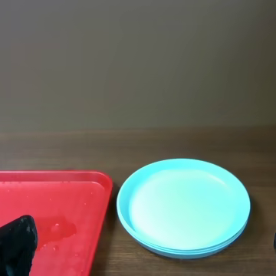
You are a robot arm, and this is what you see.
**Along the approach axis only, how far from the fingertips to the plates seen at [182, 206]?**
~8.5 inches.

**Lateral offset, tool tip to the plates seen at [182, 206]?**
1.5 inches to the right.

